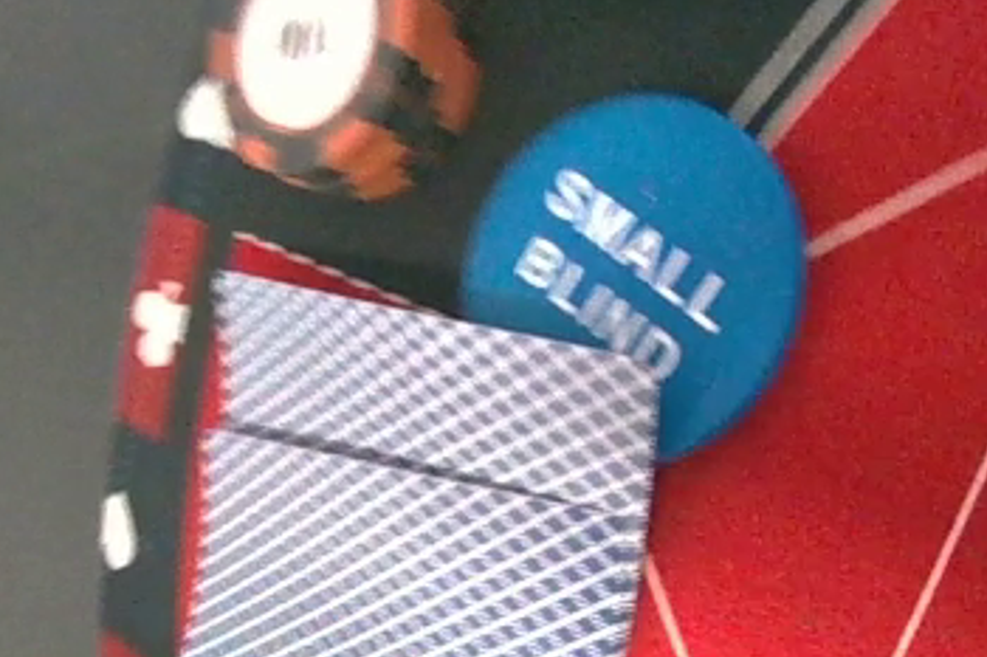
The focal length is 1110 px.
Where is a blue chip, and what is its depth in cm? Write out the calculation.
Location: (638, 235)
Edges: (589, 342), (743, 133)
Apparent size = sqrt((743 - 589)^2 + (342 - 133)^2) = 260 px
Actual size ≈ 3.2 cm
Distance from the camera = focal length * actual size / apparent size = 1110 * 3.2 / 260 = 13.7 cm
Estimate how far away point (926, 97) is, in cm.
12.5
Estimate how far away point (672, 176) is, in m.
0.140
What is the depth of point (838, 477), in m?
0.132
